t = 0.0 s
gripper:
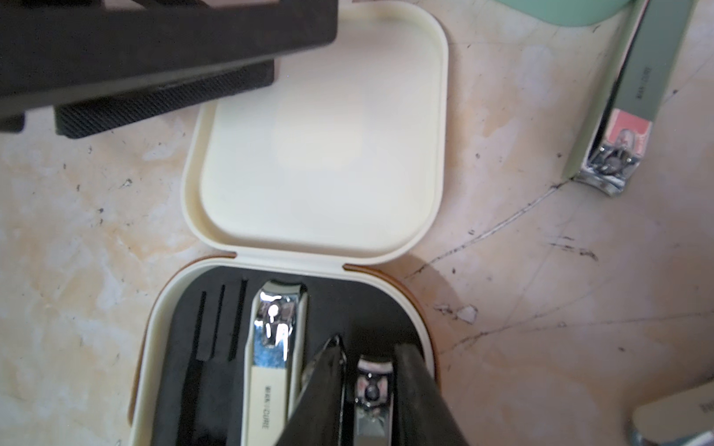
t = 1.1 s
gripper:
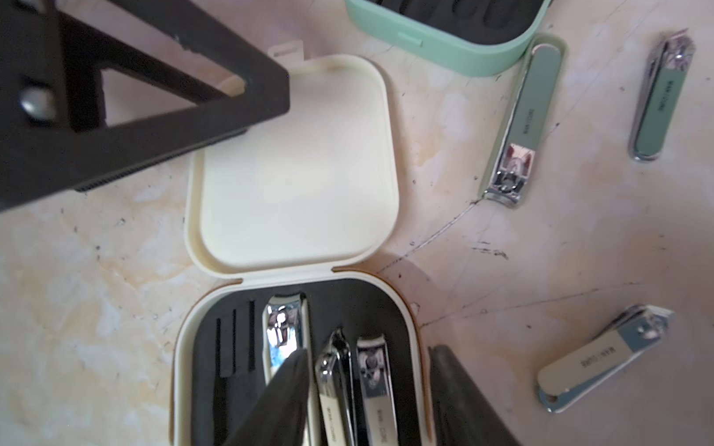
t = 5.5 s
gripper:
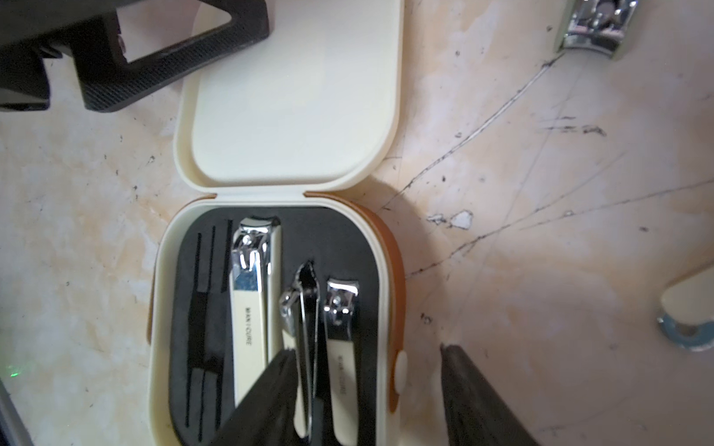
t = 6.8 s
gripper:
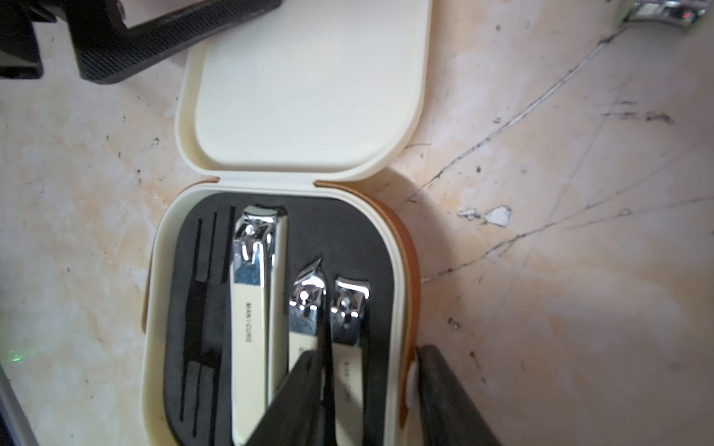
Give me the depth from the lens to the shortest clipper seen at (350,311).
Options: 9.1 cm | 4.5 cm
9.1 cm

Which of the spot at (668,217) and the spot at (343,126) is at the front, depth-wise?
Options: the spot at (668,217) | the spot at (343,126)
the spot at (668,217)

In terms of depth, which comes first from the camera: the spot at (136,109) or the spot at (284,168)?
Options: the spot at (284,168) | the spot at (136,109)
the spot at (284,168)

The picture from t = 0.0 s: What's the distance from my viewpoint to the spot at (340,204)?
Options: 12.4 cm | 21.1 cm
12.4 cm

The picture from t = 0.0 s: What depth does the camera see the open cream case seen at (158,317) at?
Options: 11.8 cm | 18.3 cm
11.8 cm

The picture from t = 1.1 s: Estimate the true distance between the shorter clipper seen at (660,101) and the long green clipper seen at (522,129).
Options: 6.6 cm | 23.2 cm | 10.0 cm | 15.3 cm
6.6 cm

